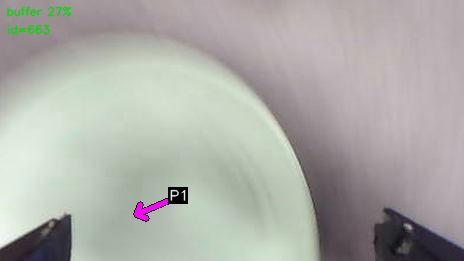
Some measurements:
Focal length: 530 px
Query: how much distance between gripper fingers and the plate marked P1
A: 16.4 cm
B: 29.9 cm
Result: A
